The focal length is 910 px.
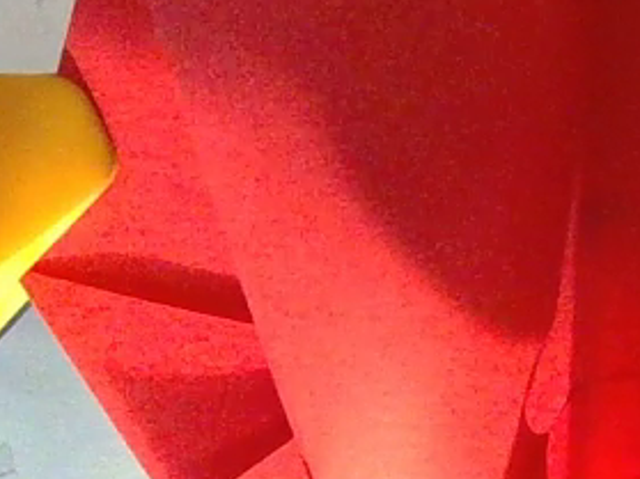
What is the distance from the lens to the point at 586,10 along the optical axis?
96 mm

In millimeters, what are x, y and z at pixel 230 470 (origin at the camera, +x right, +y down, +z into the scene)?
(-12, 33, 134)

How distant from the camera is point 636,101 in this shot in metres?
0.095

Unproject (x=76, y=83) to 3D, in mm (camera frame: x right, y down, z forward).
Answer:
(-32, -21, 126)

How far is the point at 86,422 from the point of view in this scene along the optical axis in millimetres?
192

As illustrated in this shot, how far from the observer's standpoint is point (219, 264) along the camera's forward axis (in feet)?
0.419

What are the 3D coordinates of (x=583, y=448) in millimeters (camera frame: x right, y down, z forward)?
(31, 25, 106)

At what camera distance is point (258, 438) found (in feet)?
0.435

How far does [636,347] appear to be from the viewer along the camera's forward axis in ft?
0.326

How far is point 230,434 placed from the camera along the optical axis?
133 mm

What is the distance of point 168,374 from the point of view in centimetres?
13.3

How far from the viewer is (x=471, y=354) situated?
10.4 centimetres
